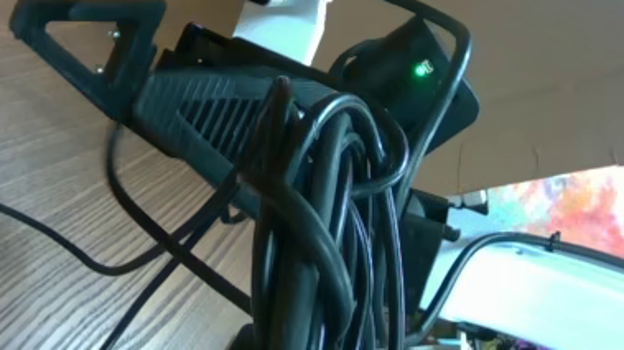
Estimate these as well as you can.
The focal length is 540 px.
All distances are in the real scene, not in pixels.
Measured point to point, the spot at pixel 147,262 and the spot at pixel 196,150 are 0.28 m apart.
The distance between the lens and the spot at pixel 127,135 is 0.45 m.
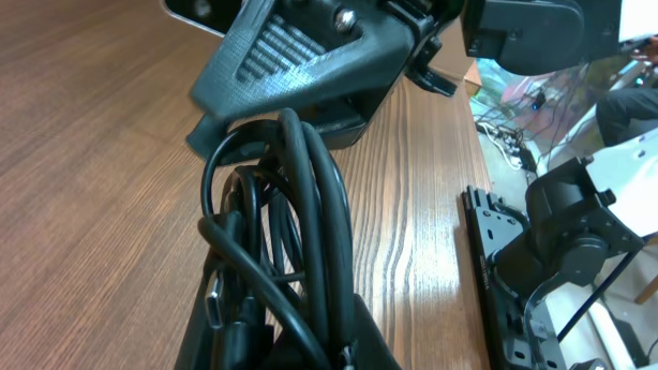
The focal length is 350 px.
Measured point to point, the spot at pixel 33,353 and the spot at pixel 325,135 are 0.27 m apart.
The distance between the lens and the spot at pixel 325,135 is 0.16 m.
